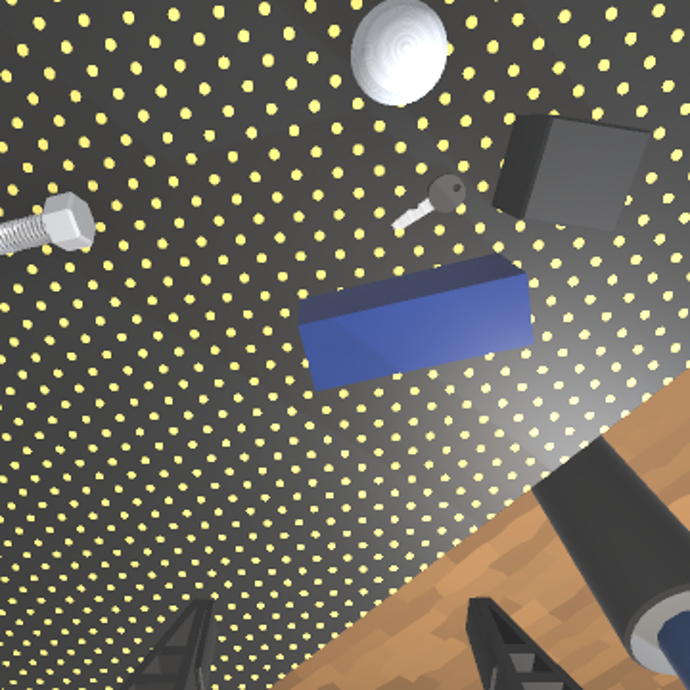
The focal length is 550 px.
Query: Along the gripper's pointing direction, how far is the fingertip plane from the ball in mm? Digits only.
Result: 163
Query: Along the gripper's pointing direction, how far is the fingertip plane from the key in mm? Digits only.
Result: 202
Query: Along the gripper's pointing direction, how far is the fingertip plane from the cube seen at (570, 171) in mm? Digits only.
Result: 160
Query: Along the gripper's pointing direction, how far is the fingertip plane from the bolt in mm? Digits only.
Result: 180
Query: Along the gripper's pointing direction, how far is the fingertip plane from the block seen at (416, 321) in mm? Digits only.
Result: 162
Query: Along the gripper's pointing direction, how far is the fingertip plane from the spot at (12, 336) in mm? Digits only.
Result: 204
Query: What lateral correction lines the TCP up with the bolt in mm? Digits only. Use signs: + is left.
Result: +136
